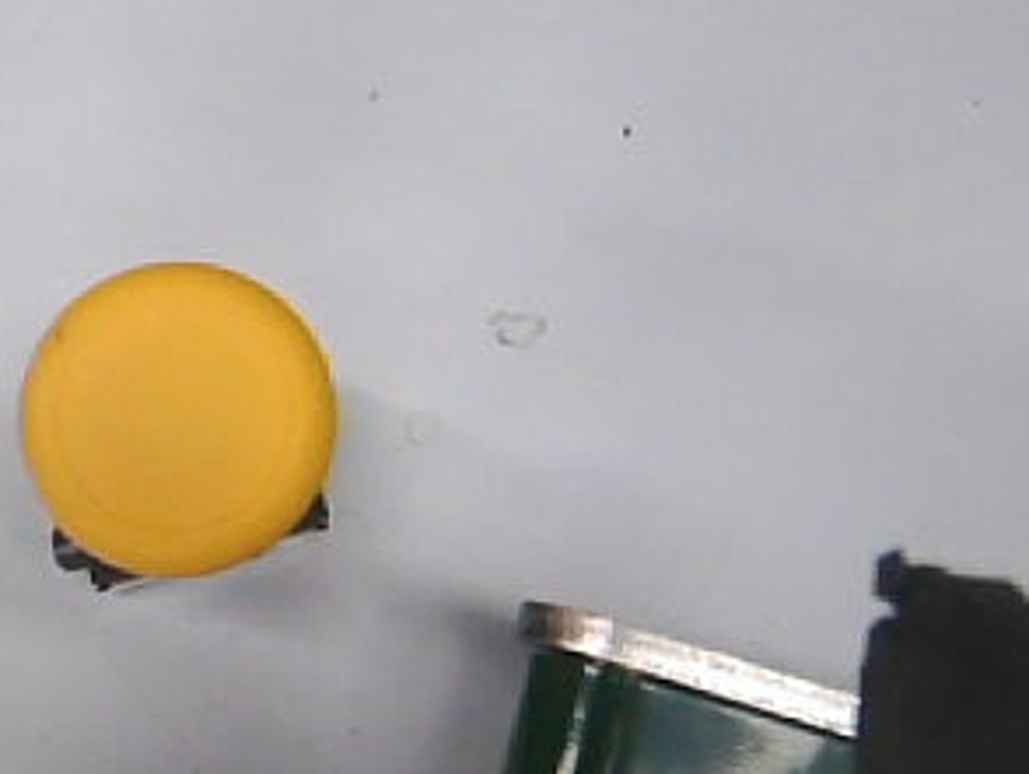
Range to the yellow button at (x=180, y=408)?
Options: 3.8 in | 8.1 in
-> 8.1 in
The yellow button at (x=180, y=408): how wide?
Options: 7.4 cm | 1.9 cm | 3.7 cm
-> 3.7 cm
